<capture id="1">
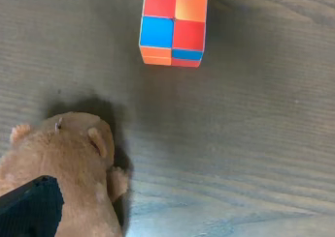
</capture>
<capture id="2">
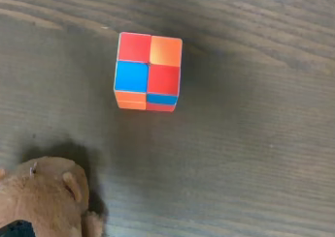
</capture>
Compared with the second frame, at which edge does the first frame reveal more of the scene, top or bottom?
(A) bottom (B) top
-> (A)
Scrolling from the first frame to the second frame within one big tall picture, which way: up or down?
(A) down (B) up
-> (B)
